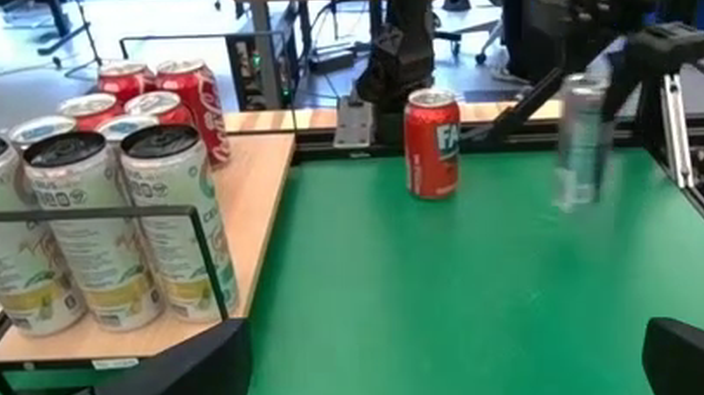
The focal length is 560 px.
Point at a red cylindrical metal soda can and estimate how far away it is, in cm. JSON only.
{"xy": [123, 77], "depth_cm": 59.8}
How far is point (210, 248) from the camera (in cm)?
42.1
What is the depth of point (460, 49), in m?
3.448
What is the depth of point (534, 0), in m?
0.473
